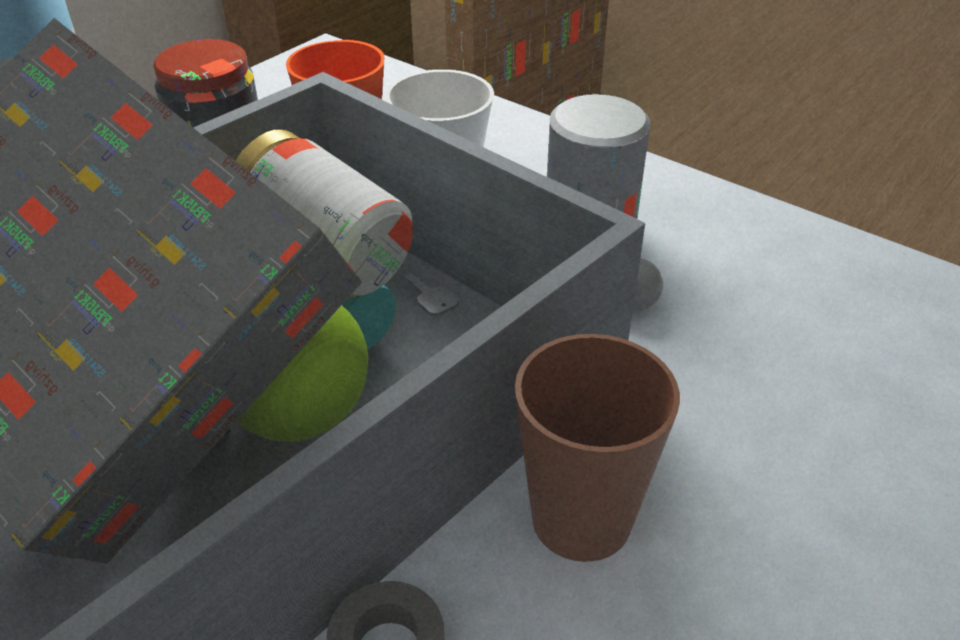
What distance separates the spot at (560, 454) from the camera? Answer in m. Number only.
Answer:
0.425
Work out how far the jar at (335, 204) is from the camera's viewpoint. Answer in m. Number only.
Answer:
0.529
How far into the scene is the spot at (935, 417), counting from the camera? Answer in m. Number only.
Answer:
0.575
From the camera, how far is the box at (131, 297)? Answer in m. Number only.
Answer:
0.397
